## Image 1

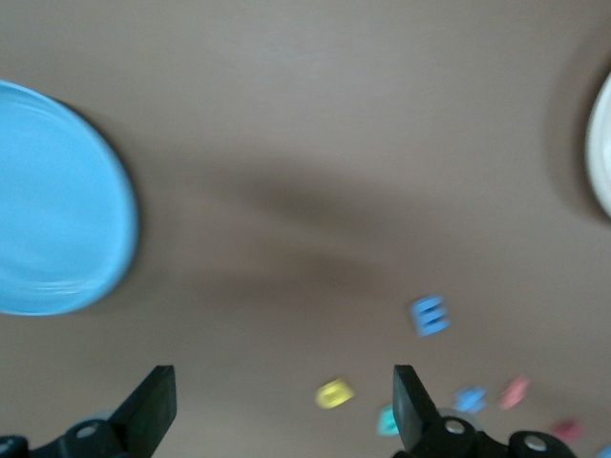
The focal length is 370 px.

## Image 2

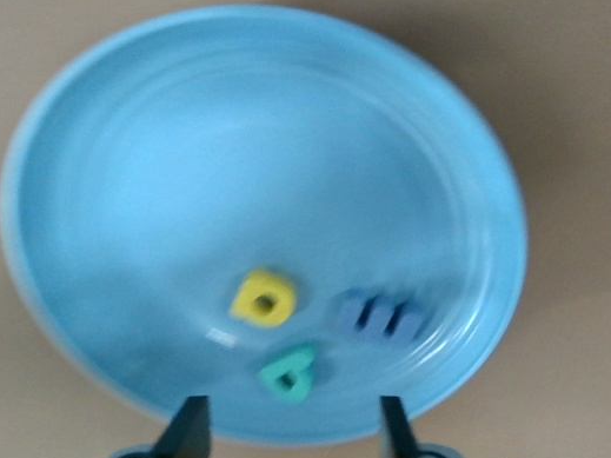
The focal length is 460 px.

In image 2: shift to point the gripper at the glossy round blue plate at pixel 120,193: 7.0 cm left / 8.1 cm up
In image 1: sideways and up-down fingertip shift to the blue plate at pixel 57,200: 21.1 cm left / 7.7 cm up
